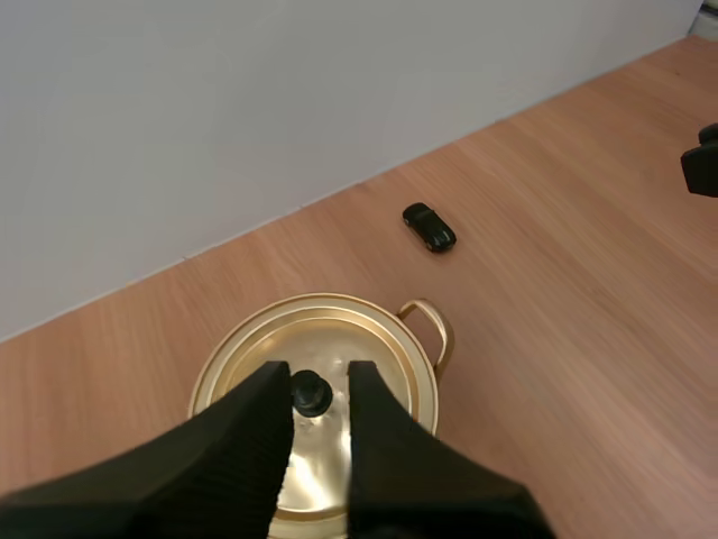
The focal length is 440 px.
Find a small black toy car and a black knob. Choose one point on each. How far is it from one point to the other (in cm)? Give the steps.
Small black toy car: at (422, 219), depth: about 44.9 cm
Black knob: at (312, 395), depth: about 27.8 cm
Offset in the image plane: about 16.0 cm
Depth offset = 44.9 - 27.8 = 17.1 cm
Total distance = sqrt(offset in the image plane^2 + depth offset^2) = sqrt(16.0^2 + 17.1^2) = 23.4 cm
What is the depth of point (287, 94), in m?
0.387
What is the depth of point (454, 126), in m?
0.523
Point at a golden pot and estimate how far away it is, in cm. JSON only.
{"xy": [315, 331], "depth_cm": 32.3}
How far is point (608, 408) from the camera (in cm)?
34.5
